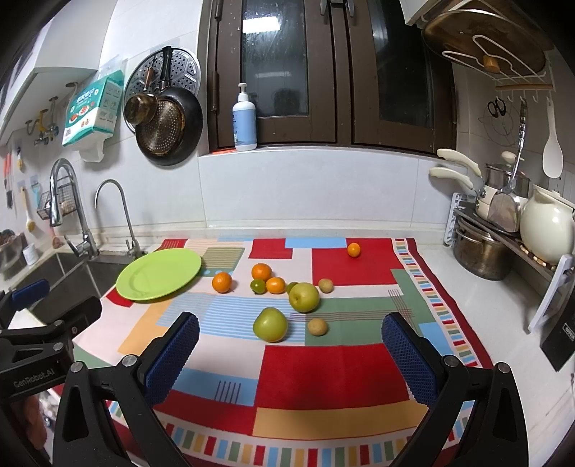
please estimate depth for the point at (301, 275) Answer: Maybe 18.0 in.
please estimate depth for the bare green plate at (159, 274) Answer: Maybe 17.7 in.
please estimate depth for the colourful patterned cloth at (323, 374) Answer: Maybe 9.7 in.
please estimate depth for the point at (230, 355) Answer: Maybe 10.8 in.
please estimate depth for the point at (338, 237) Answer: Maybe 22.5 in.
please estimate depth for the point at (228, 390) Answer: Maybe 8.8 in.
